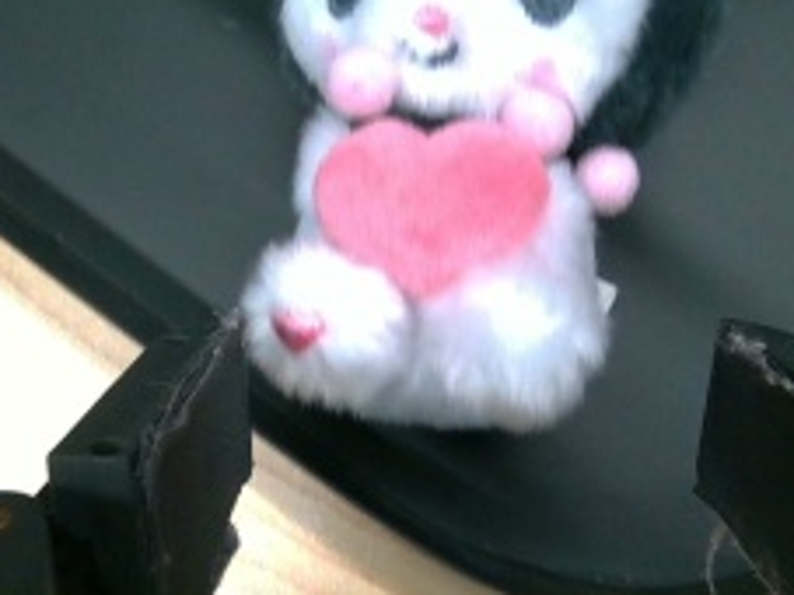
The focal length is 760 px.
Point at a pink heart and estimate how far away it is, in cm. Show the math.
Location: (428, 201)
Opposite edges: (316, 208), (543, 208)
Span in pixels = 543 − 316 = 227 px
Real span ≈ 3.1 cm
Distance = focal length × real span / span in pixels = 760 × 3.1 / 227 = 10.4 cm
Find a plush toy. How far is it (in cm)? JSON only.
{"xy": [494, 40], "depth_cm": 10.8}
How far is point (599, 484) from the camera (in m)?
0.15
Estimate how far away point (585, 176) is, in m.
0.12
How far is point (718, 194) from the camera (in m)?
0.15
